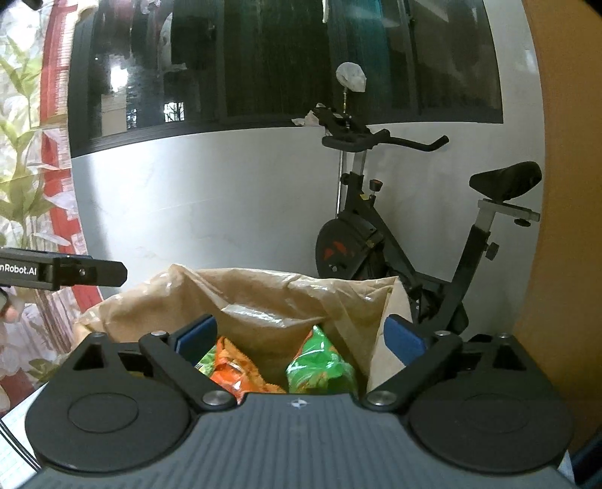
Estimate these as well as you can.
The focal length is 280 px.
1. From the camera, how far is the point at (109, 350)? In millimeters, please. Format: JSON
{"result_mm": 70}
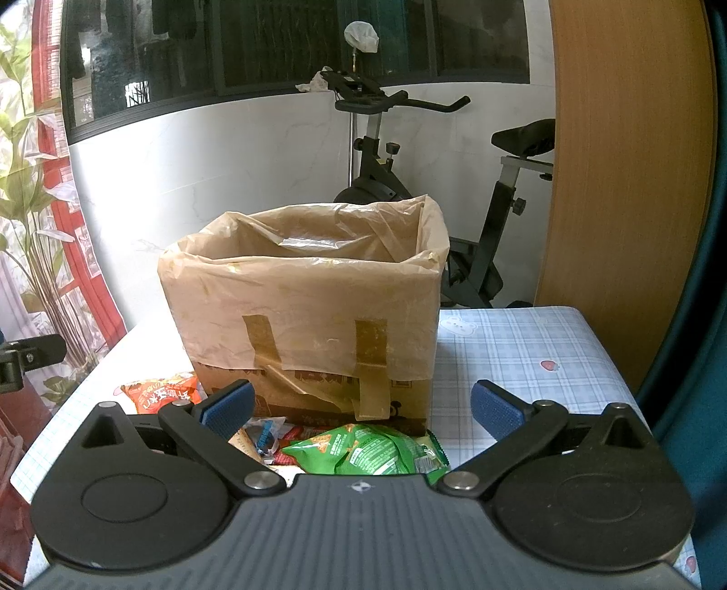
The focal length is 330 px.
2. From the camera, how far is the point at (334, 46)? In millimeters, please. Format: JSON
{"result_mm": 1447}
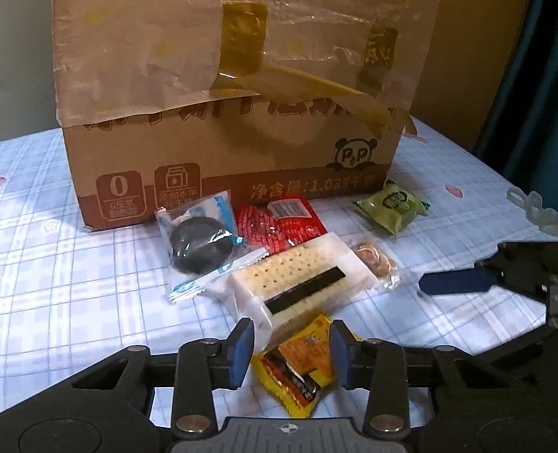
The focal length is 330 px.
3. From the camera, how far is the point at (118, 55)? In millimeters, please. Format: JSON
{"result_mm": 164}
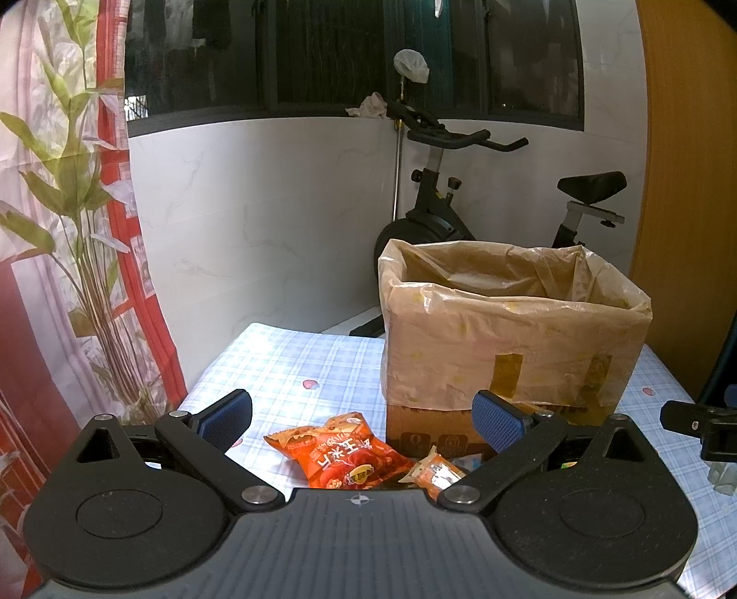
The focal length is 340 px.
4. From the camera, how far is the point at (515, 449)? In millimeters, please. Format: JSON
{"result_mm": 75}
